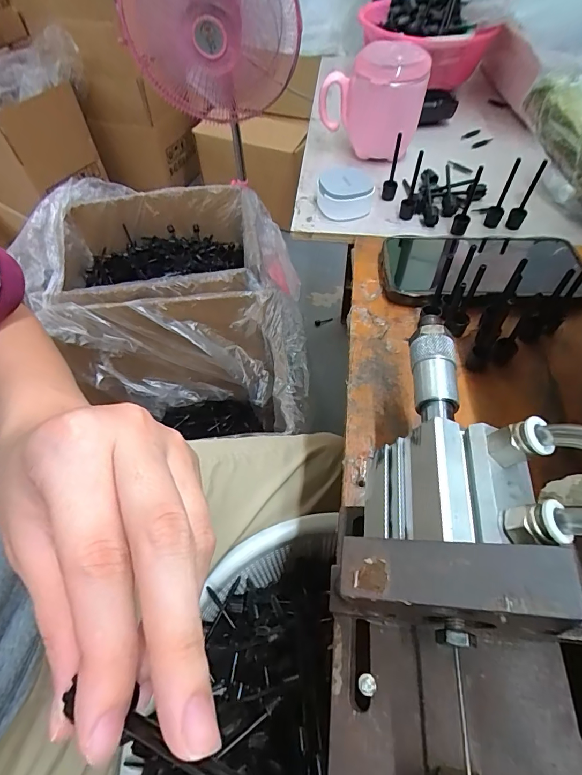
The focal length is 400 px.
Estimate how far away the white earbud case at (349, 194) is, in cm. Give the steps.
Endpoints: (316, 193), (374, 193)
Real size: about 5.9 cm
Apparent size = 374 - 316 = 58 px
Depth = focal length * real size / apparent size = 400 * 5.9 / 58 = 40.7 cm
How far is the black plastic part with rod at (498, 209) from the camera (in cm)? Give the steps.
Endpoints: (520, 159), (486, 228)
Real size: about 7.3 cm
Apparent size = sqrt((520 - 486)^2 + (228 - 159)^2) = 77 px
Depth = focal length * real size / apparent size = 400 * 7.3 / 77 = 37.9 cm
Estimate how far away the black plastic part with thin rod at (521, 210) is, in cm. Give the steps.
Endpoints: (547, 161), (507, 229)
Real size: about 7.4 cm
Apparent size = sqrt((547 - 507)^2 + (229 - 161)^2) = 79 px
Depth = focal length * real size / apparent size = 400 * 7.4 / 79 = 37.5 cm
